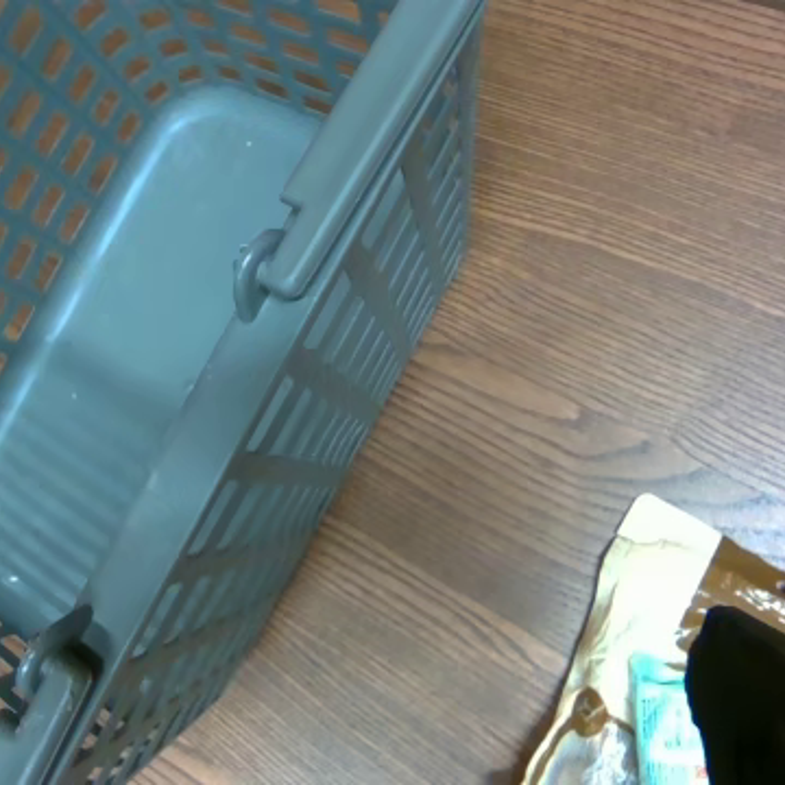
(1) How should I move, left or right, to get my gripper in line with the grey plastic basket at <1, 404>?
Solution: The answer is left.
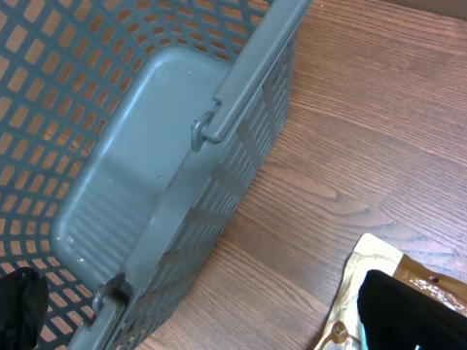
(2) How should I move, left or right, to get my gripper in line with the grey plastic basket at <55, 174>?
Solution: The answer is left.
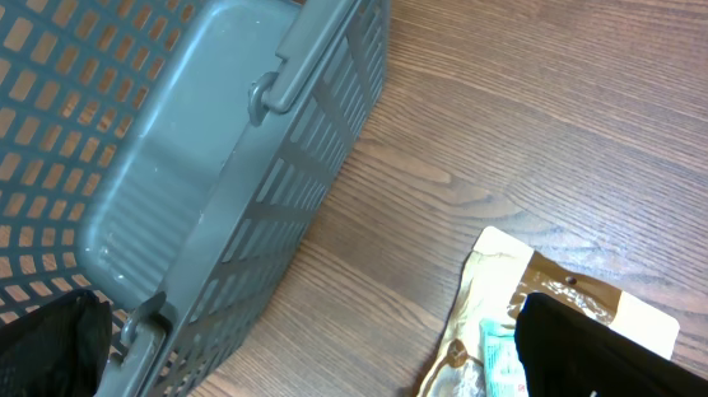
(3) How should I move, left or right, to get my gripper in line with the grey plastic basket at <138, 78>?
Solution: The answer is left.
